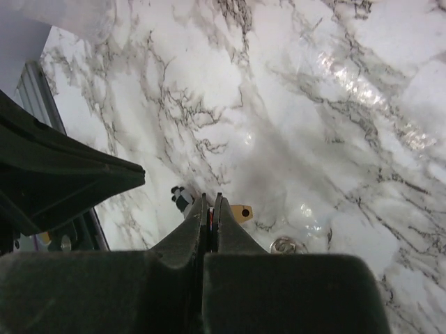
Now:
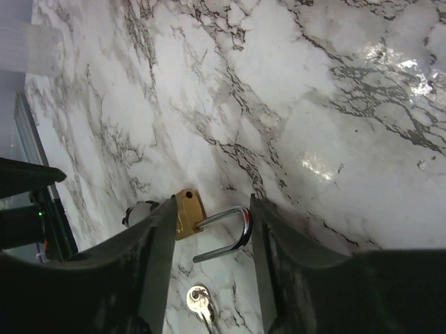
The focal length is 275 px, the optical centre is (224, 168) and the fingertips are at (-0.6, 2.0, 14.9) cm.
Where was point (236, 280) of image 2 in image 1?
[333, 227]
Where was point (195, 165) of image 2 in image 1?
[293, 123]
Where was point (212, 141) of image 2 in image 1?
[319, 99]
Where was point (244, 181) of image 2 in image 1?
[355, 134]
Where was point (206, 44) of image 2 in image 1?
[322, 13]
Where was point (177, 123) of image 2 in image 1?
[274, 84]
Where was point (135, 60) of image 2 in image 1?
[223, 27]
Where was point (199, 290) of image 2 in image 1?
[285, 241]
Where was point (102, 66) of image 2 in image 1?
[172, 32]
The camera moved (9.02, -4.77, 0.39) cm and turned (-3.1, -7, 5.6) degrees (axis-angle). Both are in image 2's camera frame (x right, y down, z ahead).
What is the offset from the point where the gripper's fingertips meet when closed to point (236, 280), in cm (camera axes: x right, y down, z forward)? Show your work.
Same point in image 1: (333, 227)
Lens distortion: small
With the camera's turn undone = (333, 227) rotated by (3.1, 7, -5.6) degrees = (378, 202)
Disparity in x = 378 − 236 = 142 px
Pixels from centre = 378 − 224 = 154 px
Depth = (focal length × move right − pixels from centre × move ahead) ÷ disparity = (275 × 9.02 − 154 × 0.39) ÷ 142 = (2480.5 − 60.06) ÷ 142 = 2420.44 ÷ 142 = 17.0 cm
Right of the camera = (x − centre x) × depth ÷ focal length = (236 − 224) × 17.0 ÷ 275 = 0.7 cm
Down from the camera = (y − centre y) × depth ÷ focal length = (280 − 168) × 17.0 ÷ 275 = 6.9 cm
From the fingertips = (right, down, depth) − fingertips = (0.7, 6.9, 17.0) − (-0.6, 2.0, 14.9) = (1.3, 4.9, 2.1) cm
Between the fingers? no
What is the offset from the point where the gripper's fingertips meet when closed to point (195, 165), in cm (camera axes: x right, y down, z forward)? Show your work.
Same point in image 1: (293, 123)
Lens distortion: small
With the camera's turn undone = (293, 123) rotated by (3.1, 7, -5.6) degrees = (325, 97)
Disparity in x = 325 − 195 = 130 px
Pixels from centre = 325 − 224 = 101 px
Depth = (focal length × move right − pixels from centre × move ahead) ÷ disparity = (275 × 9.02 − 101 × 0.39) ÷ 130 = (2480.5 − 39.39) ÷ 130 = 2441.11 ÷ 130 = 18.8 cm
Right of the camera = (x − centre x) × depth ÷ focal length = (195 − 224) × 18.8 ÷ 275 = -2.0 cm
Down from the camera = (y − centre y) × depth ÷ focal length = (165 − 168) × 18.8 ÷ 275 = -0.2 cm
From the fingertips = (right, down, depth) − fingertips = (-2.0, -0.2, 18.8) − (-0.6, 2.0, 14.9) = (-1.4, -2.2, 3.9) cm
Between the fingers? no
